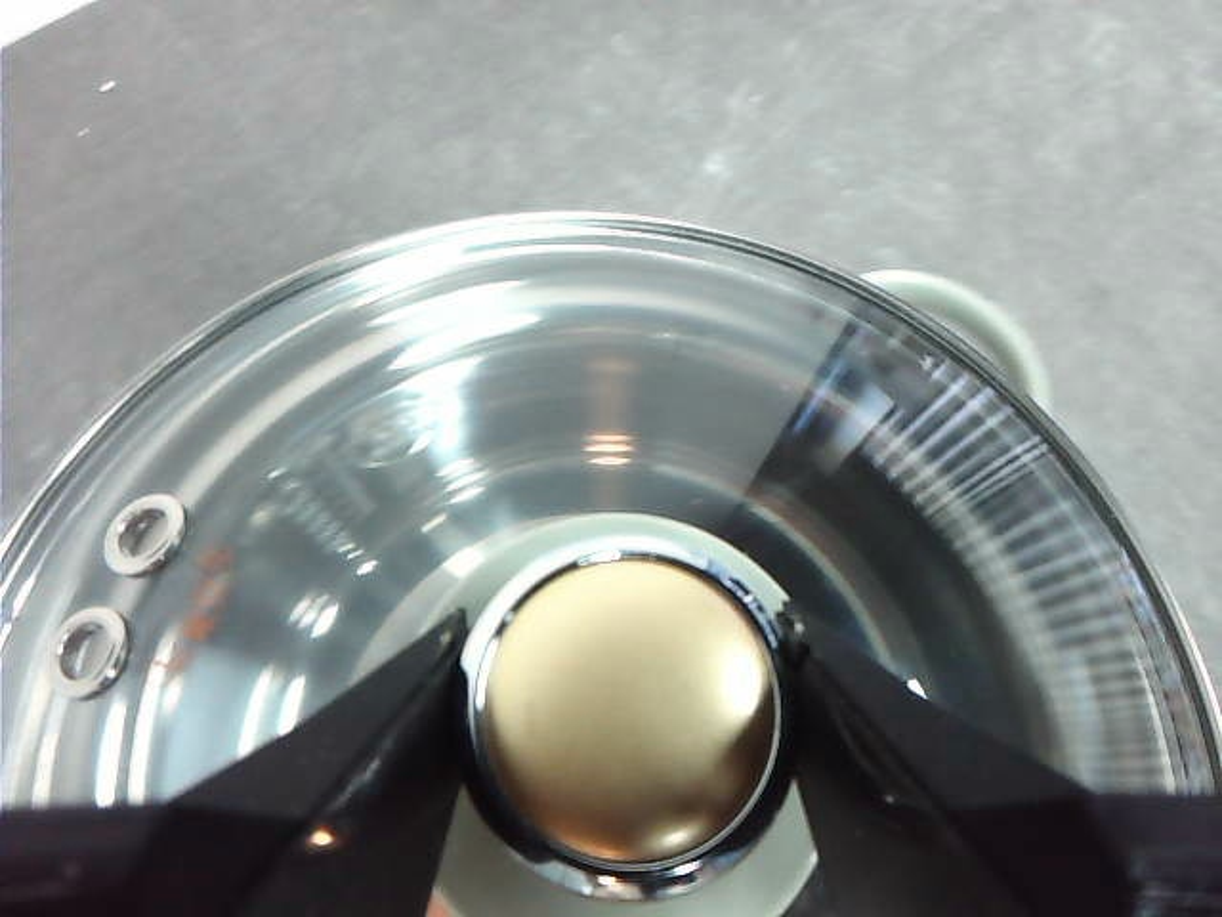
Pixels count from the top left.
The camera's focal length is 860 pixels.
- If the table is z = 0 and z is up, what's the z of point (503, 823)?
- About 21.9 centimeters
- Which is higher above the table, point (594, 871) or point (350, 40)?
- Point (594, 871)
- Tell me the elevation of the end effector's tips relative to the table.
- About 19.7 centimeters
